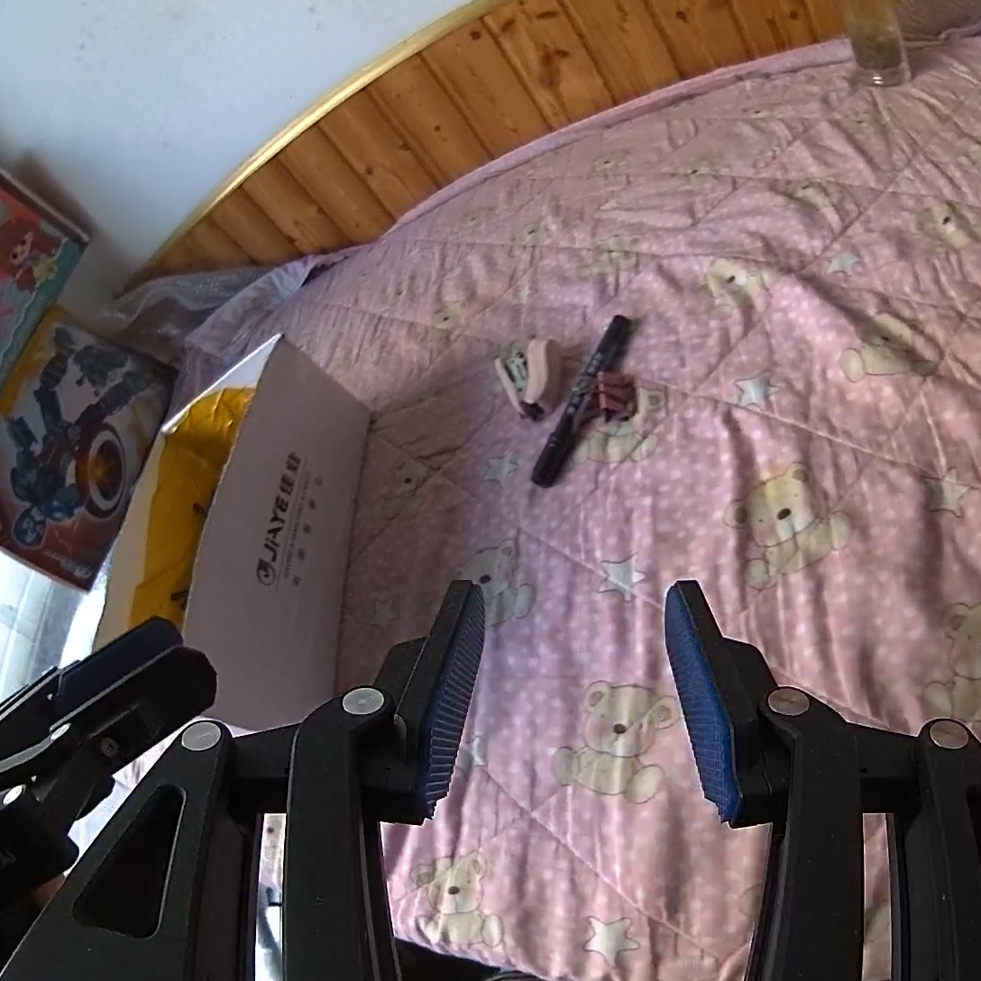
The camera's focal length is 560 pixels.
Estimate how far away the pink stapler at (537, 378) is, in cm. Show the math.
Actual size ≈ 4.1 cm
Opposite edges: (507, 394), (560, 367)
Apparent size = √((560 - 507)² + (394 - 367)²) = 59 px
Distance = focal length × actual size / apparent size = 560 × 4.1 / 59 = 38.9 cm
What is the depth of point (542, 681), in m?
0.273
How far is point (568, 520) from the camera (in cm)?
32.3
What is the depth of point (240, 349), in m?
0.778
